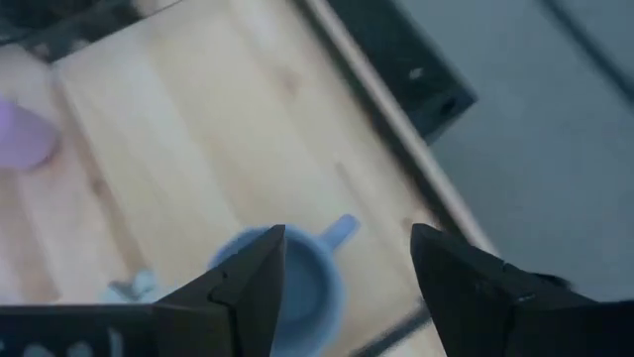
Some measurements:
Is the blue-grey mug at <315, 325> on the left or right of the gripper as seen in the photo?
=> Left.
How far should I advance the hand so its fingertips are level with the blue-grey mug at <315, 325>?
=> 6.5 centimeters.
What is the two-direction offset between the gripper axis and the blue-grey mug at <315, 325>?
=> 1.2 centimeters to the left / 10.5 centimeters down.
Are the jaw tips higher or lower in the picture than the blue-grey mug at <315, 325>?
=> Higher.
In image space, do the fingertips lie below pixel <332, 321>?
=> No.
